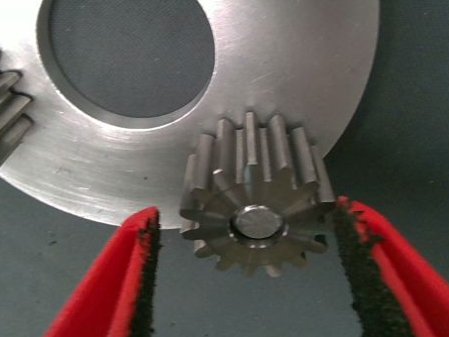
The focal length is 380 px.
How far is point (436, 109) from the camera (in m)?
0.112
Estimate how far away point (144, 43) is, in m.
0.106
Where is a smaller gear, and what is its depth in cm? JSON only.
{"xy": [257, 202], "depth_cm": 9.5}
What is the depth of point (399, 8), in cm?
9.7
